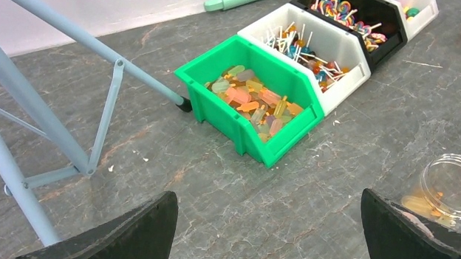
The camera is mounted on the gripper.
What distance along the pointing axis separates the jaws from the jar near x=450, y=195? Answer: 4.3 in
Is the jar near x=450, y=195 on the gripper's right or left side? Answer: Right
